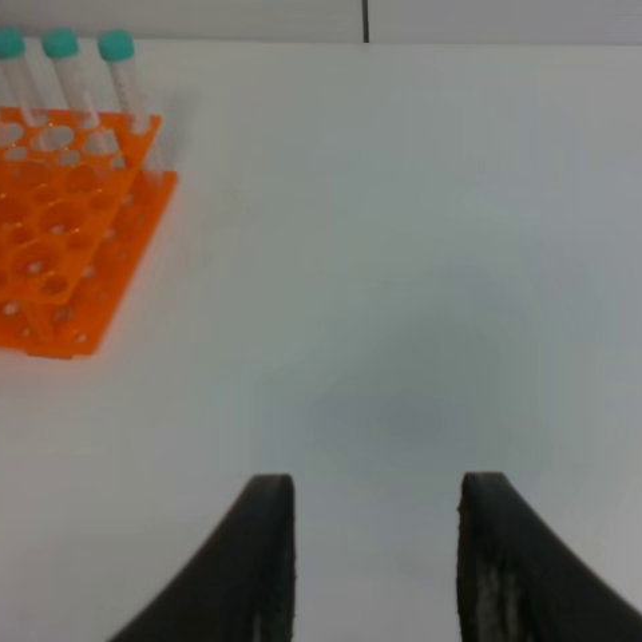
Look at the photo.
Query: distance left right from fingers to the test tube at pixel 60,47?
Result: left 16.1 centimeters
Query: What forward distance along the tool axis separates the fingertips from the test tube at pixel 60,47?
Result: 41.6 centimeters
